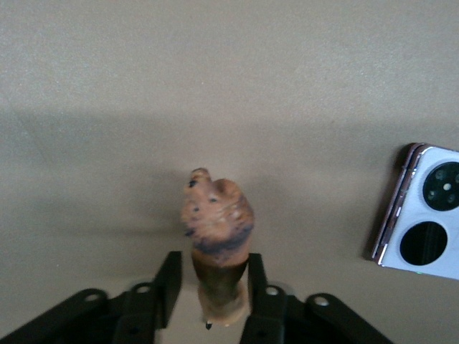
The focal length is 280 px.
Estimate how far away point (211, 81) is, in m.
0.167
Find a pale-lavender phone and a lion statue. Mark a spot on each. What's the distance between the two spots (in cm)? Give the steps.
Pale-lavender phone: at (428, 222), depth ≈ 17.6 cm
Lion statue: at (216, 222), depth ≈ 11.4 cm
Offset in the image plane ≈ 13.2 cm
Depth offset = 17.6 - 11.4 = 6.2 cm
Total distance = √(offset in the image plane² + depth offset²) = √(13.2² + 6.2²) = 14.6 cm
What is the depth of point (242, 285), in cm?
15.2
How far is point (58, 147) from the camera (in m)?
0.171
